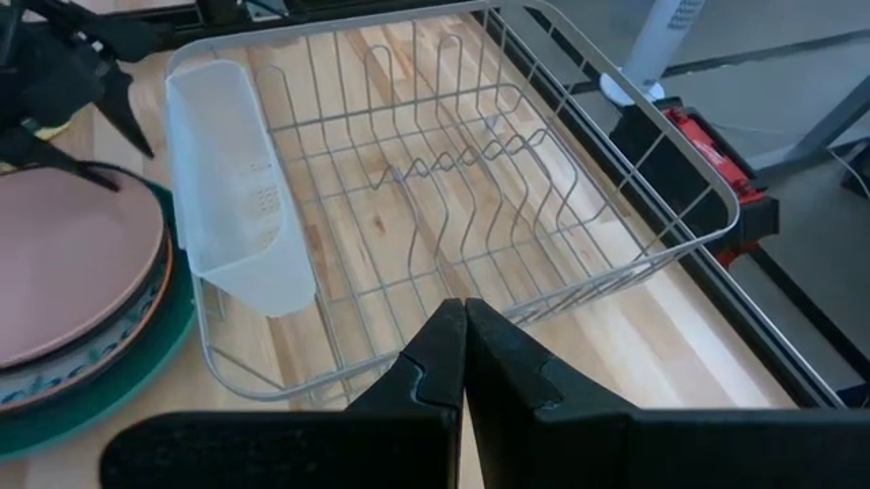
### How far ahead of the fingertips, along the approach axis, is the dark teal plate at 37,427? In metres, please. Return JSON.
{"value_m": 0.141}

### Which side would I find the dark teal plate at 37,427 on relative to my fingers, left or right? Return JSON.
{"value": "left"}

